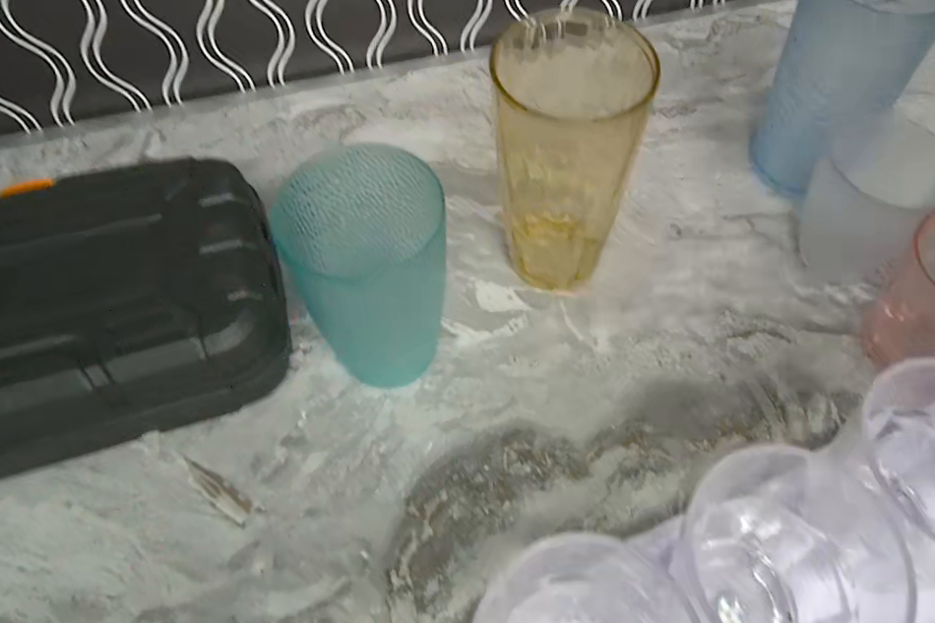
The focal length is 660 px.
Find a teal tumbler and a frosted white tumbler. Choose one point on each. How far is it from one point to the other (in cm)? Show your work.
Teal tumbler: pixel (359, 215), depth ≈ 34.1 cm
Frosted white tumbler: pixel (871, 198), depth ≈ 36.3 cm
Offset in the image plane ≈ 27.6 cm
Depth offset = 36.3 - 34.1 = 2.2 cm
Distance = √(offset in the image plane² + depth offset²) = √(27.6² + 2.2²) = 27.7 cm
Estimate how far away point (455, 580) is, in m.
0.326
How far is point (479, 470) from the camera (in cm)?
35.6
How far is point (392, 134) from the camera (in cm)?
49.3
